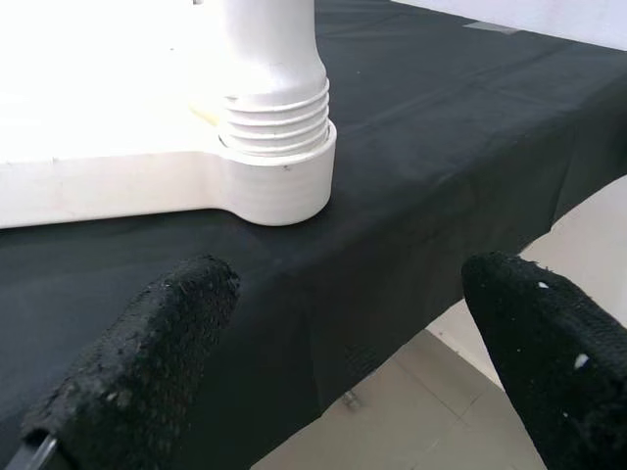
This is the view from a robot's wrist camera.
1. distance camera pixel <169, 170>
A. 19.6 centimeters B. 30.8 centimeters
A
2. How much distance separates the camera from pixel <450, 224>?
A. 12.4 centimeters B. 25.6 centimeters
B
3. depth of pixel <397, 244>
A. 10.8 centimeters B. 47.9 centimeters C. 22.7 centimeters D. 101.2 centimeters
C
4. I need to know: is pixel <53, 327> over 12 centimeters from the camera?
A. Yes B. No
A
